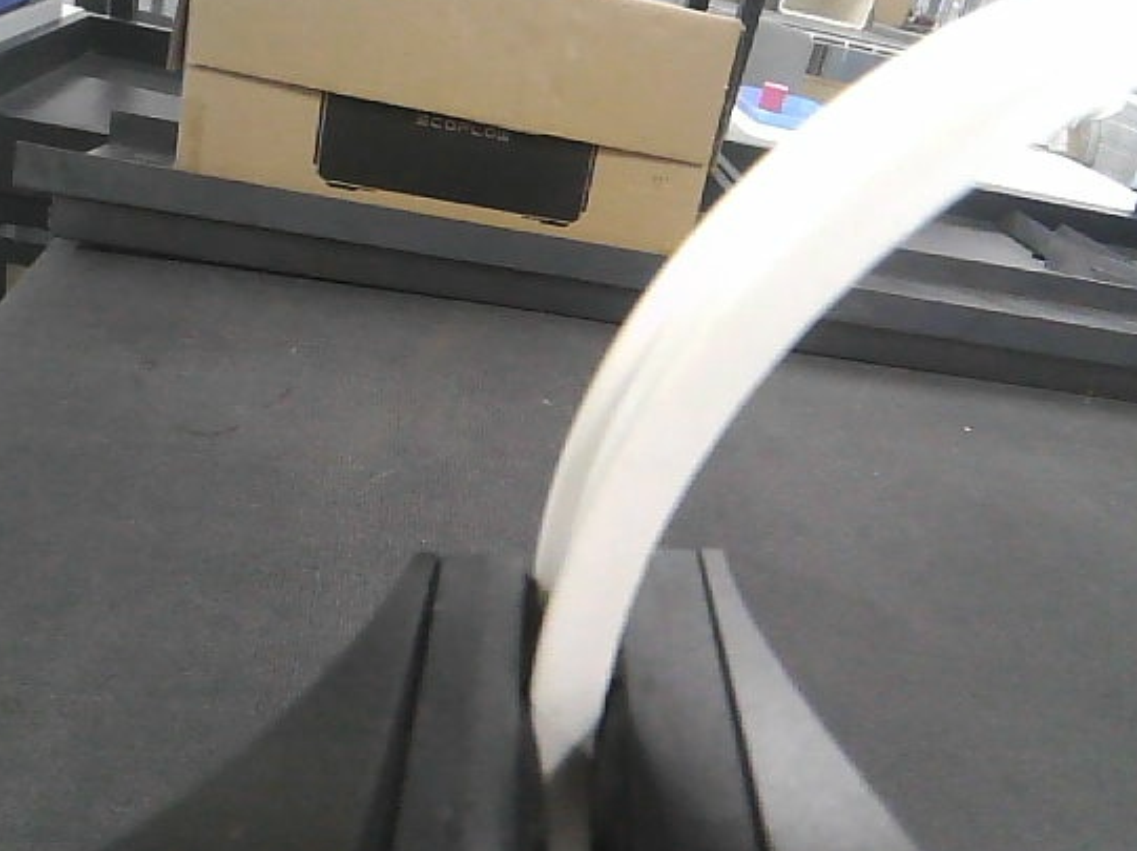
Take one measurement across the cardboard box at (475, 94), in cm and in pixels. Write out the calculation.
Real size ≈ 45.3 cm
Opposite edges: (186, 33), (712, 144)
Size in pixels = √((712 − 186)² + (144 − 33)²) = 538 px
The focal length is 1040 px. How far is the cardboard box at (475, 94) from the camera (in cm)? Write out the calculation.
Depth = focal length × real size ÷ size in pixels = 1040 × 45.3 ÷ 538 = 87.6 cm
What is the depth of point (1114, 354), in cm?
104.1
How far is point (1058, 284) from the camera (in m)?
1.287
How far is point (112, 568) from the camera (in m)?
0.545
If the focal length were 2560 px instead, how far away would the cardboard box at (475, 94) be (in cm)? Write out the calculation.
Depth = focal length × real size ÷ size in pixels = 2560 × 45.3 ÷ 538 = 215.6 cm
